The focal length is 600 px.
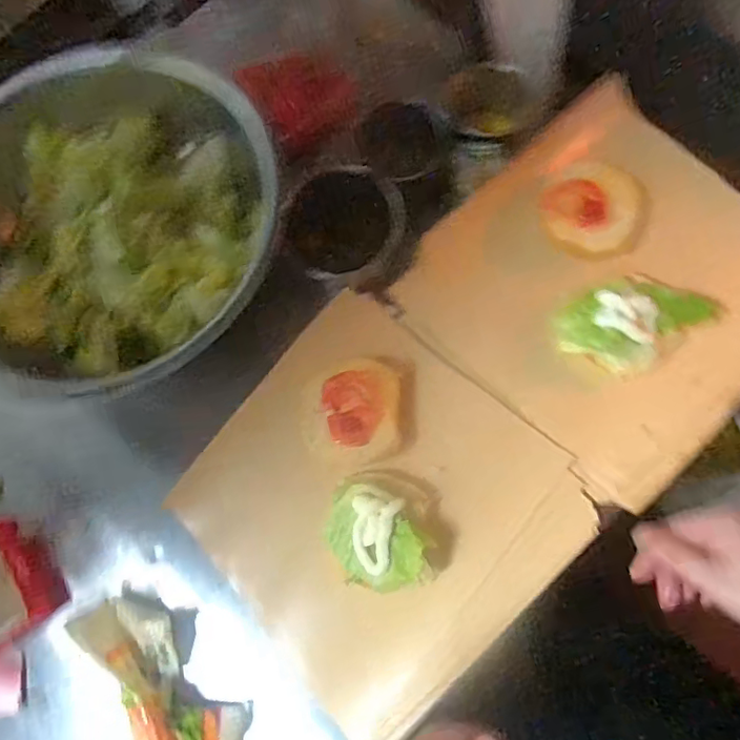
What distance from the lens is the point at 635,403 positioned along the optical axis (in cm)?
58.4

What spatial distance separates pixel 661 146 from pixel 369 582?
1.853ft

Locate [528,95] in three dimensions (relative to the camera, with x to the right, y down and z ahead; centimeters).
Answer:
(17.3, -30.0, 65.2)

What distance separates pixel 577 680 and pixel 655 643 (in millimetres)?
71

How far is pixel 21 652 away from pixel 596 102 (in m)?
0.834

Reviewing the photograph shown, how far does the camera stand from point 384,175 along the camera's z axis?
631 mm

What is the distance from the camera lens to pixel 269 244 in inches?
23.43

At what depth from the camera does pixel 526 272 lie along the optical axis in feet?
2.090

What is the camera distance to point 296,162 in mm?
618

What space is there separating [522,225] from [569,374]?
168 mm

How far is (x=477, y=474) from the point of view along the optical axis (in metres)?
0.597

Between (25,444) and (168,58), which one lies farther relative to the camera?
(25,444)

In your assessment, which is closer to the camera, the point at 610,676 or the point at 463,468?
the point at 610,676

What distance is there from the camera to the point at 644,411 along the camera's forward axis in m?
0.581

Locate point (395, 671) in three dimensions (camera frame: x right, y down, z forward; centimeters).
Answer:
(2.3, 27.4, 54.4)

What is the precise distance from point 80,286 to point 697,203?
0.683 m

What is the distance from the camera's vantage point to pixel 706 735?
44.4cm

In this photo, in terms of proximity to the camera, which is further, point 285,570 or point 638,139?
point 638,139

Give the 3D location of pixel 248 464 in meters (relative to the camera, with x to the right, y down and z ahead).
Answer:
(-0.123, 0.095, 0.605)

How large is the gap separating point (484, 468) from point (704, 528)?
0.207 metres

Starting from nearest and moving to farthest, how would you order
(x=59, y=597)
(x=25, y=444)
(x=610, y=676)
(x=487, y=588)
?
(x=610, y=676)
(x=487, y=588)
(x=59, y=597)
(x=25, y=444)

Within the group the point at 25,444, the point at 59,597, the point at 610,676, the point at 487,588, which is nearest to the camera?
the point at 610,676

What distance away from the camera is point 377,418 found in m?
0.588
